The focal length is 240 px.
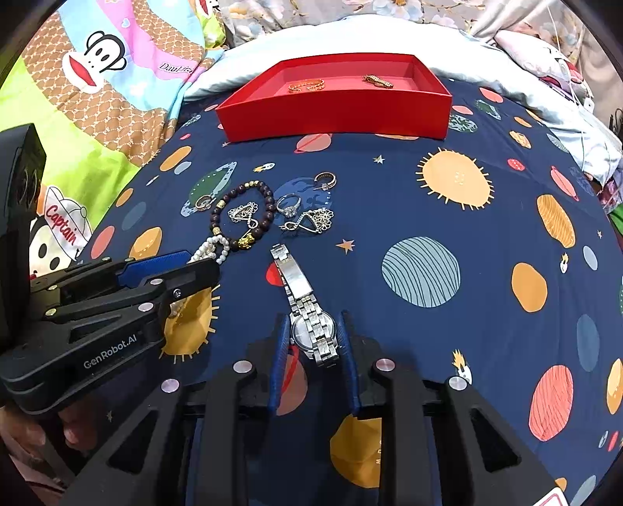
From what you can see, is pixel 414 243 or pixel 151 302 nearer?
pixel 151 302

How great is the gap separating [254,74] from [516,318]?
0.53m

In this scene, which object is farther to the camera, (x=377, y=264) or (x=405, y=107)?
(x=405, y=107)

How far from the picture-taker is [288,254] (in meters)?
0.15

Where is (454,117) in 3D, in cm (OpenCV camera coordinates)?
(17.6, -17.9, 22.0)

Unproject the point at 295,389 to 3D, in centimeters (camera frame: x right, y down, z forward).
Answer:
(-0.9, 6.6, 11.2)

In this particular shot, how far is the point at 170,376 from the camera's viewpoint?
0.12m

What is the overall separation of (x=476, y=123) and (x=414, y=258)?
23.1 cm

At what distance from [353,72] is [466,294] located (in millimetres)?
406

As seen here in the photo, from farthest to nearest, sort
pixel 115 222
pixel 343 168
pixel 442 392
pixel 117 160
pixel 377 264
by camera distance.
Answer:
1. pixel 117 160
2. pixel 115 222
3. pixel 343 168
4. pixel 377 264
5. pixel 442 392

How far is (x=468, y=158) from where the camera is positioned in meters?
0.17

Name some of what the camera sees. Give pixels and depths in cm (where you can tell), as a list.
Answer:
- silver ring (289, 203)
- silver watch (308, 311): 12.6 cm
- pale blue pillow (350, 35)

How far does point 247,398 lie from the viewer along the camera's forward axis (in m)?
0.07

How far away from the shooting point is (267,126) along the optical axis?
0.23 meters

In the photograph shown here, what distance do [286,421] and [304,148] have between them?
0.22 m

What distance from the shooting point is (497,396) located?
0.09 metres

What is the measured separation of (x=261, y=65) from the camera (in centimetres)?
36.6

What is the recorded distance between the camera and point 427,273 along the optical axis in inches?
5.18
